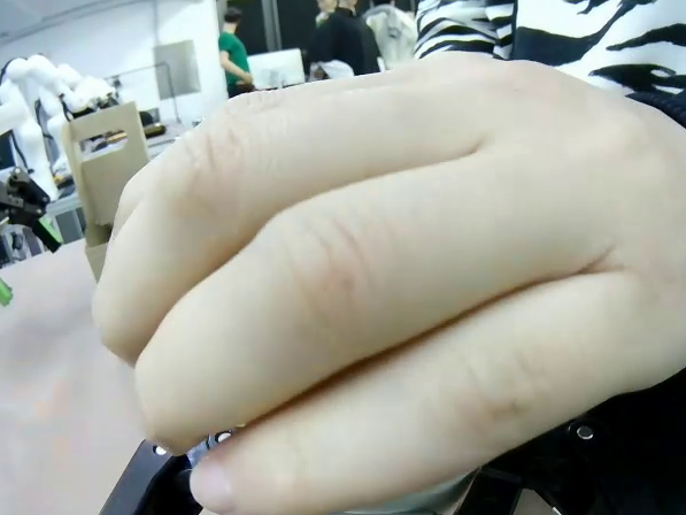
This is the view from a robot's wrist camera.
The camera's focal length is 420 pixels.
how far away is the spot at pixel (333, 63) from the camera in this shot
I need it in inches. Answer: 103in.
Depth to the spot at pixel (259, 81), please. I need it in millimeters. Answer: 4510mm.
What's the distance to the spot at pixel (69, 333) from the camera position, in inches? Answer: 16in.
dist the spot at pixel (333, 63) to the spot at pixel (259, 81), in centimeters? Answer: 222cm.
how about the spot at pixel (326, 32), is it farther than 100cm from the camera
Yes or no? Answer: Yes.
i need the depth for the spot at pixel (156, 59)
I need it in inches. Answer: 204in.
